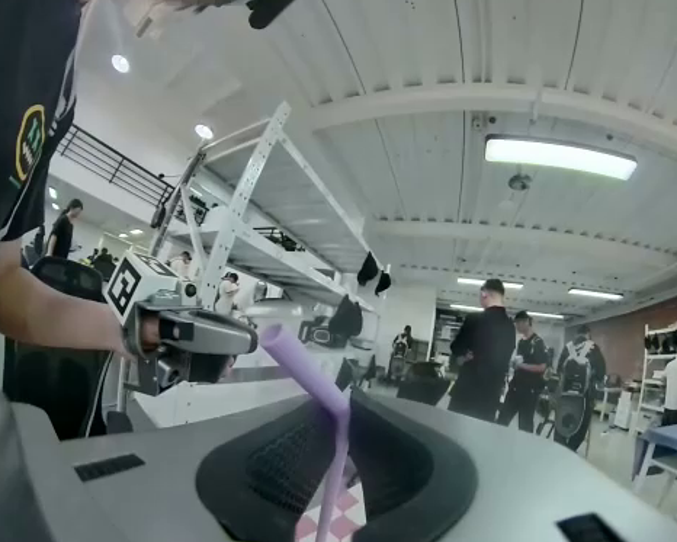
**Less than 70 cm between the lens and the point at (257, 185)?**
No.

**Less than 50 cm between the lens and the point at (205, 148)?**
No.

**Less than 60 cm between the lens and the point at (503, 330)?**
No.

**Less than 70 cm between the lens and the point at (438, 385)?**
No.

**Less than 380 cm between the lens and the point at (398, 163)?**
Yes.

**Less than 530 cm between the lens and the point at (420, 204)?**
Yes.

